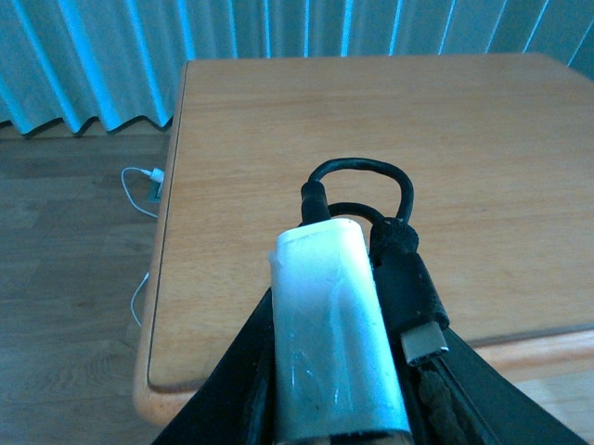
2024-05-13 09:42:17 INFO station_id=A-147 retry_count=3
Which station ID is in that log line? The station ID is A-147.
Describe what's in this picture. A black gripper with a pale, shiny cylindrical object and a looped black cord in front of it is seen over a wooden tabletop, with a white cable on the floor to the left and a blue curtain behind.
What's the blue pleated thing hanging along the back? It's a blue curtain.
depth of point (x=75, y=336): It's 730 mm away.
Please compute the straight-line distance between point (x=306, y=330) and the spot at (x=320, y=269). ~13 mm
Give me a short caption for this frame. Gripper view over a wooden table
